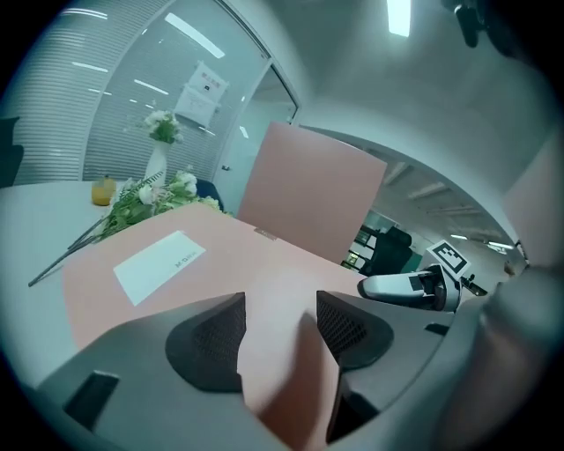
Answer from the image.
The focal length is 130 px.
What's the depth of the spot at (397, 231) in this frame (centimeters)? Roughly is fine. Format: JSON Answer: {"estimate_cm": 131}
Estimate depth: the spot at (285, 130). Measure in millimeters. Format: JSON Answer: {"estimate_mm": 225}
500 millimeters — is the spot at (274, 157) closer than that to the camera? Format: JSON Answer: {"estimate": true}
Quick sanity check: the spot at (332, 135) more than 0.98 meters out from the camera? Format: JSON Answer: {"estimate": true}
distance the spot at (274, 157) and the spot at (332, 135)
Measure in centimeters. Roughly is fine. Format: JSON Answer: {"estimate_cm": 220}
